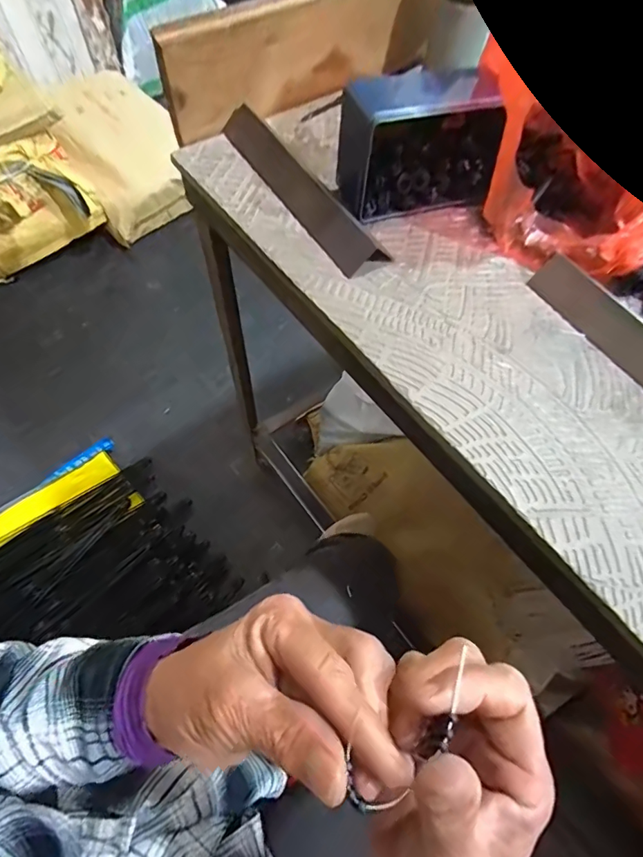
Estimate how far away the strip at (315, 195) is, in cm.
44.9
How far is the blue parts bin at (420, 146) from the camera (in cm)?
42.5
